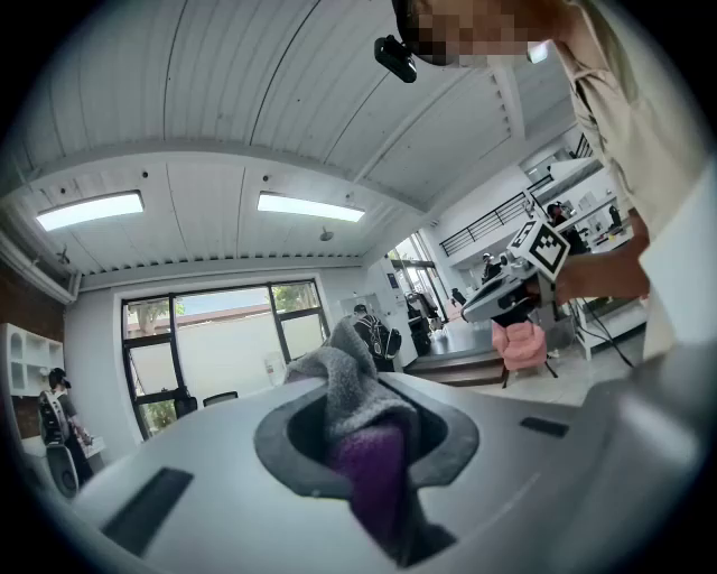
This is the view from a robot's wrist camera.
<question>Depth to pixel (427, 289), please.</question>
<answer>625.8 cm</answer>
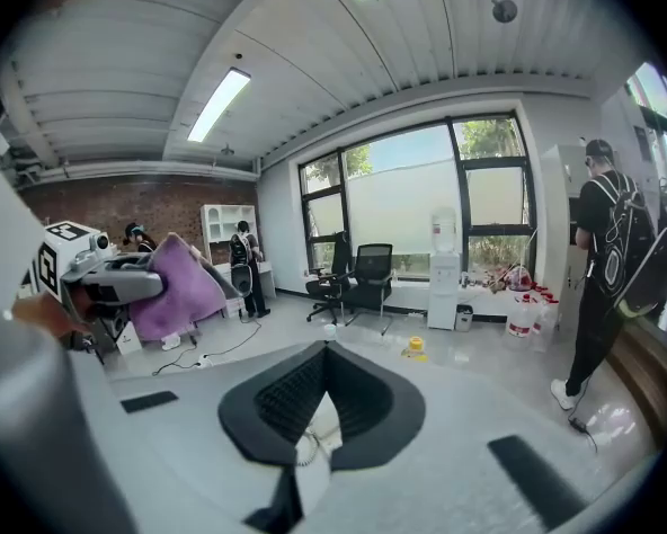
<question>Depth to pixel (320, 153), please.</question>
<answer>268.4 cm</answer>
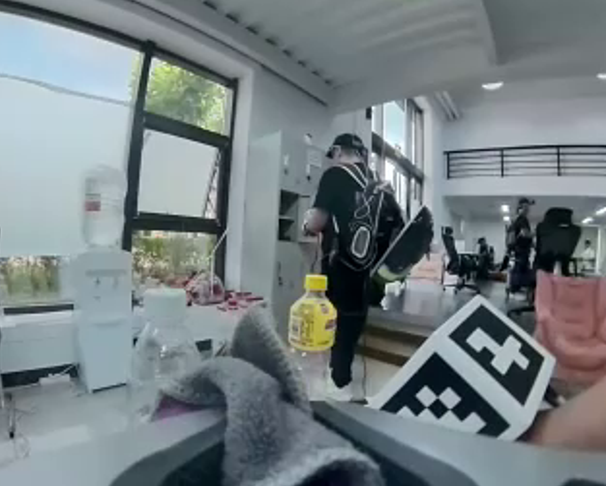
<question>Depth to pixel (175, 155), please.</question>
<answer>242.0 cm</answer>
